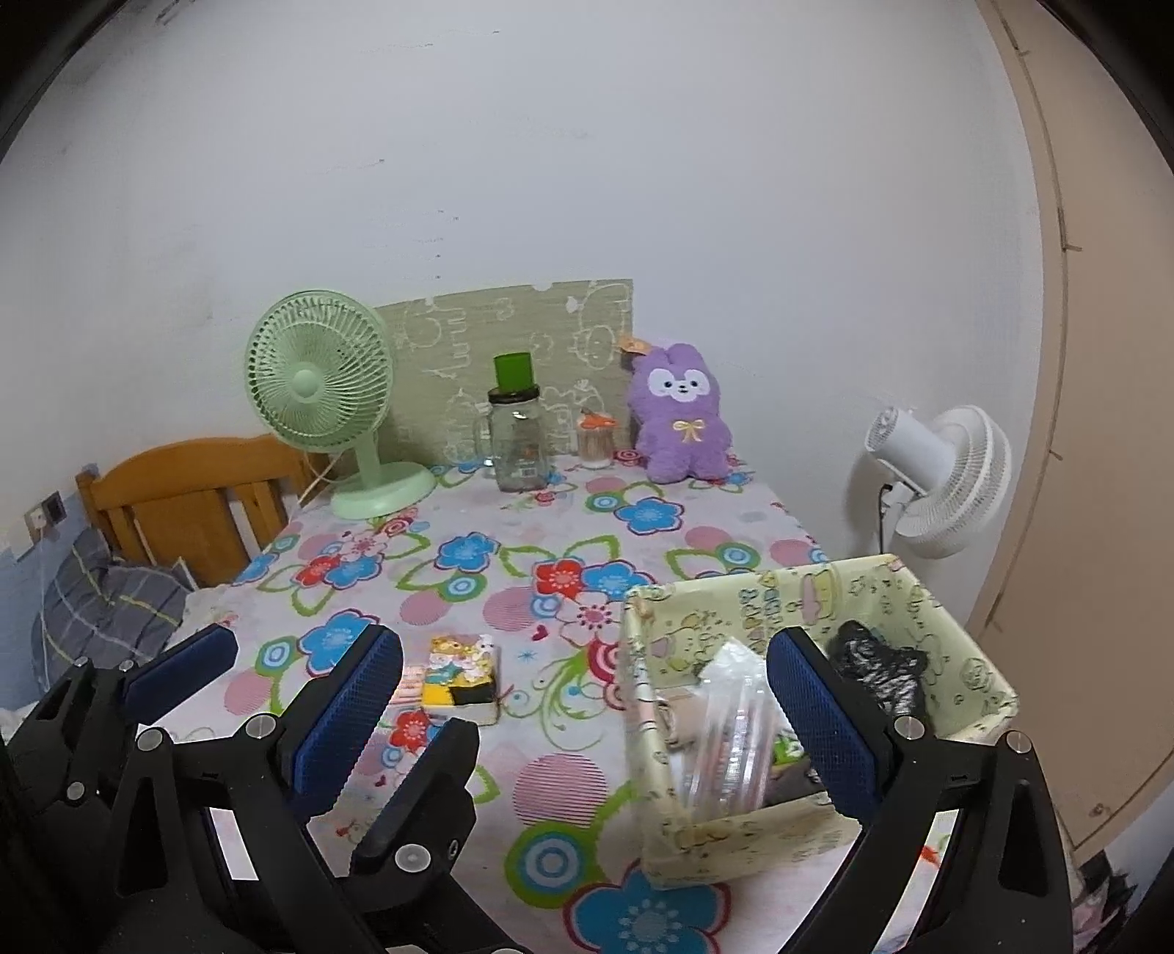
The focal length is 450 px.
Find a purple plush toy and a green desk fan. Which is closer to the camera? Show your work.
Purple plush toy: at (674, 395), depth ≈ 61.7 cm
Green desk fan: at (320, 352), depth ≈ 44.8 cm
Depths: 44.8 < 61.7
Closer: green desk fan
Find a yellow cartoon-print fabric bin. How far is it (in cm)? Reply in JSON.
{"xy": [674, 627], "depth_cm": 26.7}
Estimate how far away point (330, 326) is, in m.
0.441
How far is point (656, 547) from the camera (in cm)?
48.1
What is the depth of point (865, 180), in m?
0.540
